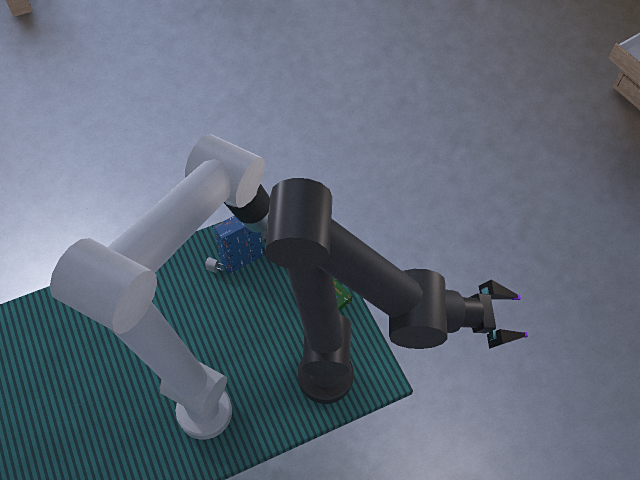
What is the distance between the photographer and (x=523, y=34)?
330.0cm

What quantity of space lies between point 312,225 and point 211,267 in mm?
747

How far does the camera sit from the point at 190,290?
5.642 ft

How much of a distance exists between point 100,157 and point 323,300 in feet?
6.479

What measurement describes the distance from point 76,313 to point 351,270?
2.844ft

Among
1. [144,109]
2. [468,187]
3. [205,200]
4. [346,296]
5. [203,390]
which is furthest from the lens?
[144,109]

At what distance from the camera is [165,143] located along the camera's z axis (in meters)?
2.963

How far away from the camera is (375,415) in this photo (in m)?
2.398

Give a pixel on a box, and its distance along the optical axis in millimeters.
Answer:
[237,244], 1657 millimeters

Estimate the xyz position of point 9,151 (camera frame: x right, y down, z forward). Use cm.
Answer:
(-124.9, -35.6, 293.4)

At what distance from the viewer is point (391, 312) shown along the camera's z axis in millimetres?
1146

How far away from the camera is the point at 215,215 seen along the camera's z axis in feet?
9.149

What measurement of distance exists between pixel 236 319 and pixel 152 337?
2.097ft

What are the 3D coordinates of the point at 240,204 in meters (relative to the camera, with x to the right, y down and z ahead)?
(-0.128, -0.057, 1.174)

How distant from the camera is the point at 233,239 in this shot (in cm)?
163.0

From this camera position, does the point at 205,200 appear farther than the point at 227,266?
No

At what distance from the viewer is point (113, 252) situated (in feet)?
3.014

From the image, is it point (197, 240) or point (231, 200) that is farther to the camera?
point (197, 240)
